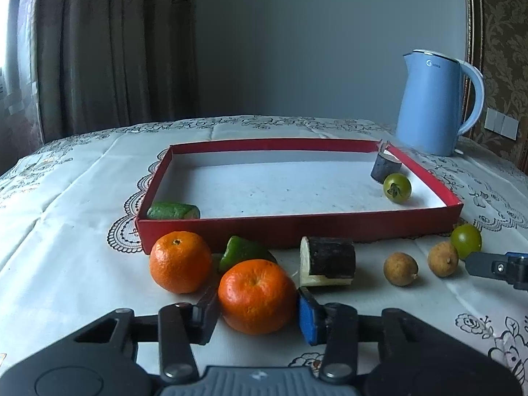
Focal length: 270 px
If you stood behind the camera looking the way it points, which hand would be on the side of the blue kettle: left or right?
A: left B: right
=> B
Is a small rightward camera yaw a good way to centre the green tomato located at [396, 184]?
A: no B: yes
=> B
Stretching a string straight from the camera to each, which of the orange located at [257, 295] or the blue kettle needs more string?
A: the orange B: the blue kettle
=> B
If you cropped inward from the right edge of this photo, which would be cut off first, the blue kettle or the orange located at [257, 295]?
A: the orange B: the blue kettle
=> B
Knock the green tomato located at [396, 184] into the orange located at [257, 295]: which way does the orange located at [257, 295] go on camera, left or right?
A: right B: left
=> B
